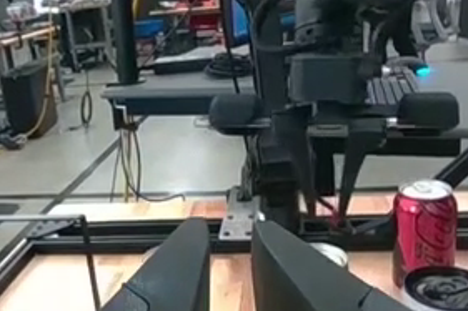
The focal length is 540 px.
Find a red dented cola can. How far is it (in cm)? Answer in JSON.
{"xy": [427, 203], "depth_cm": 56.6}
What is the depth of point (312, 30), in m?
0.441
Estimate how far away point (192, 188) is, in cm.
314.3
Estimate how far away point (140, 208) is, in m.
0.904
